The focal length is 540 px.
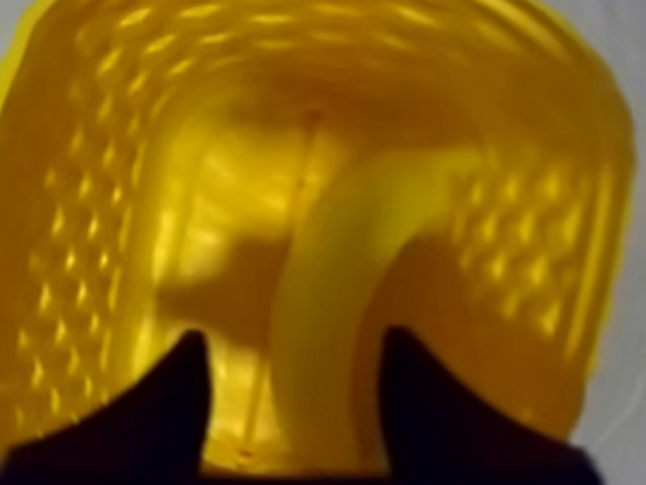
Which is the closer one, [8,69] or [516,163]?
[8,69]

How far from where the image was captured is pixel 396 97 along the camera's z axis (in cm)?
19.8

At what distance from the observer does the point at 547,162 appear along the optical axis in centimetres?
16.4

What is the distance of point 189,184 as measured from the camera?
21.4 centimetres

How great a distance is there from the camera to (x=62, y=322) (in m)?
0.174

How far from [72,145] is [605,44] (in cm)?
24.3

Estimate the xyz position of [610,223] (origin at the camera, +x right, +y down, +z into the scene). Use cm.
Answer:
(8.3, -0.6, 13.9)

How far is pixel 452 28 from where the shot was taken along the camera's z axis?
6.18 inches

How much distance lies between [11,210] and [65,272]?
39 mm

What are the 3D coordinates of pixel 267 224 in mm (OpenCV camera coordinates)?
(-23, -7, 221)

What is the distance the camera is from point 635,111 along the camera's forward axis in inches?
9.02

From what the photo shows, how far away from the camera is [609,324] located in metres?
0.234

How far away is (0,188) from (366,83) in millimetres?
135

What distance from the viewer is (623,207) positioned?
0.135 m

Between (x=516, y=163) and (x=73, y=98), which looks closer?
(x=73, y=98)

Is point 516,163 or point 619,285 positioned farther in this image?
point 619,285

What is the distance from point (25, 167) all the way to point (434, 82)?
139mm
